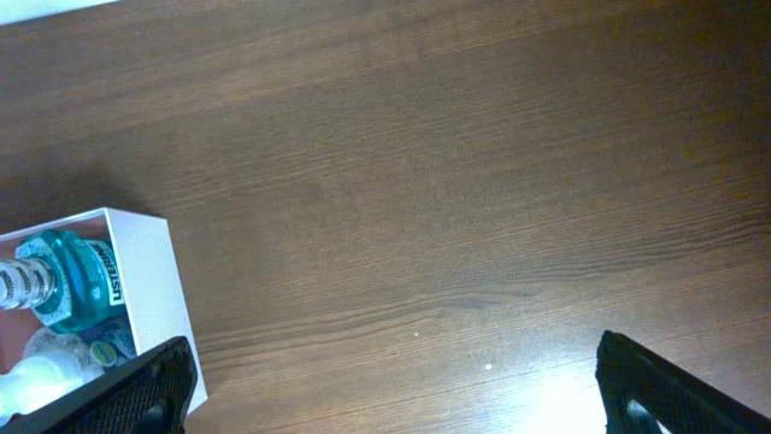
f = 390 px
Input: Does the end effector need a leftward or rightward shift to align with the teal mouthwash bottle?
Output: left
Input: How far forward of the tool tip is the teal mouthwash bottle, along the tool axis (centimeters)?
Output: 16.0
